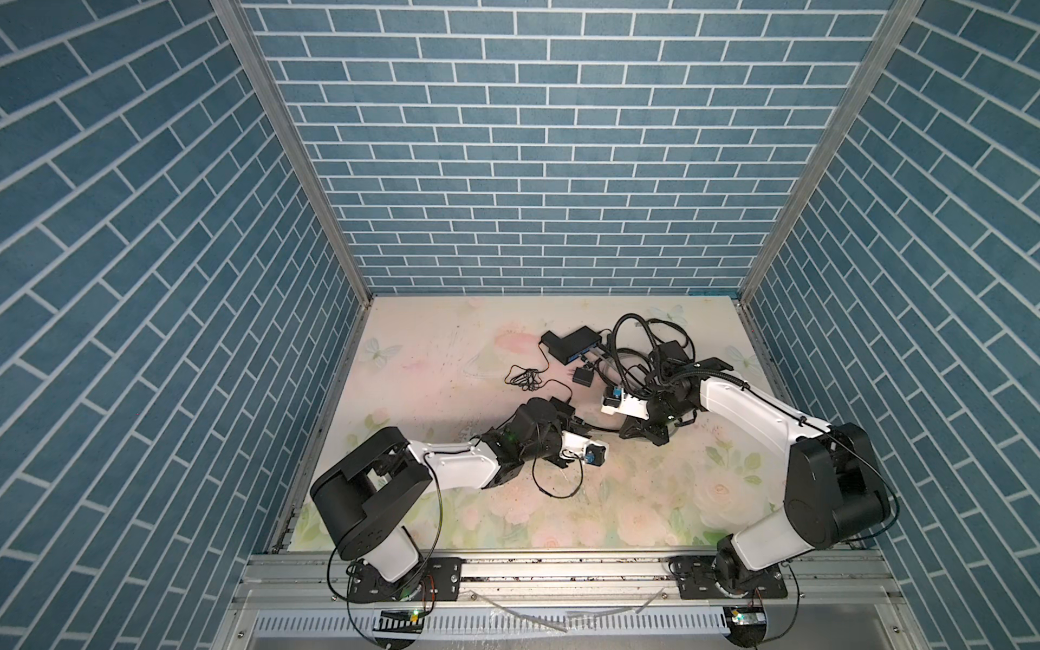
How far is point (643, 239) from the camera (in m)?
1.122
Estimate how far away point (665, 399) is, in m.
0.749
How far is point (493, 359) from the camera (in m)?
1.091
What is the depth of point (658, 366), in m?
0.759
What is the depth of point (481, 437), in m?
0.666
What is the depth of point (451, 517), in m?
0.830
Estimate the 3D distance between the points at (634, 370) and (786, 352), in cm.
57.7
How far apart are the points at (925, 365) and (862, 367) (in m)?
0.138
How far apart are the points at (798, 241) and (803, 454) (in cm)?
78.9
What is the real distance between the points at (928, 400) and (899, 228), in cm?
31.3
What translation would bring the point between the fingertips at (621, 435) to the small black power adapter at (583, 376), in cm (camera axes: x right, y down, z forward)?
-6.1, -10.5, 18.5
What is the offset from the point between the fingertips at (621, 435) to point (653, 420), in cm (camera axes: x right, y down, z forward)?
4.5, -5.1, -8.6
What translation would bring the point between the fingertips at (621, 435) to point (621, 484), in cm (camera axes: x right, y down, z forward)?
0.5, 11.5, 2.5
